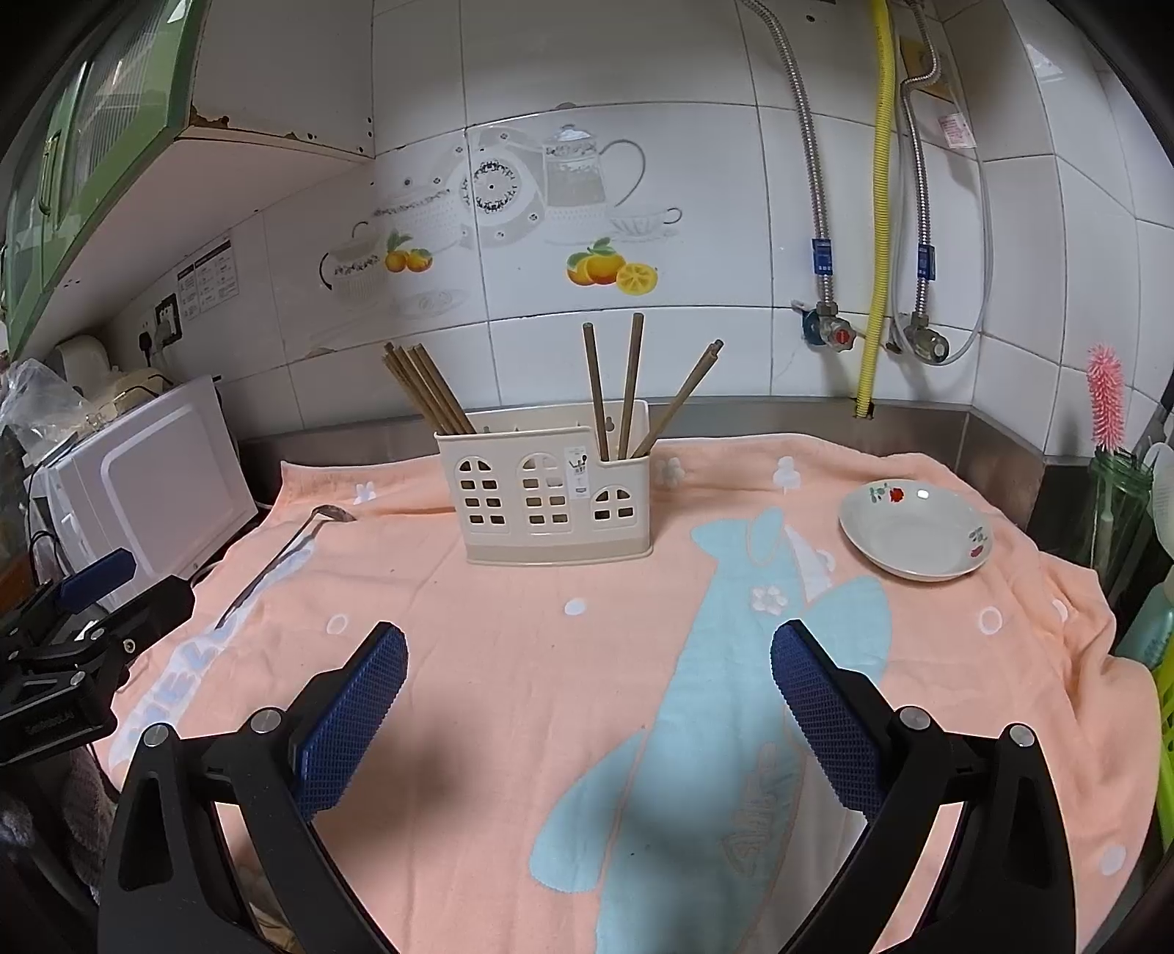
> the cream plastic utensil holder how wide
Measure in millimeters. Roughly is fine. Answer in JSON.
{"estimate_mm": 187}
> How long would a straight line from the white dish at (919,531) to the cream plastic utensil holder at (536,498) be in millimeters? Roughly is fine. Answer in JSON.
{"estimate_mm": 416}
